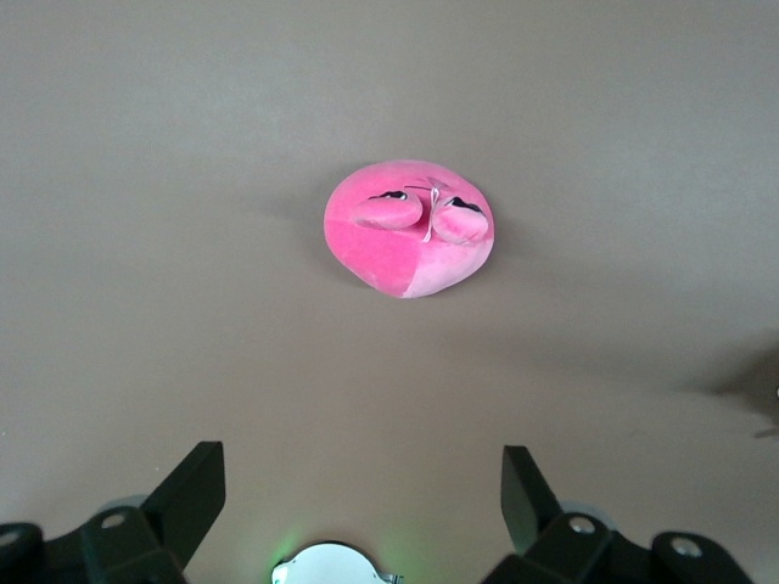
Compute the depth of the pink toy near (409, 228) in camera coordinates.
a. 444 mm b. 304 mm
a
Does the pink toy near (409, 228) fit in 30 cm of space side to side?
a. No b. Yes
b
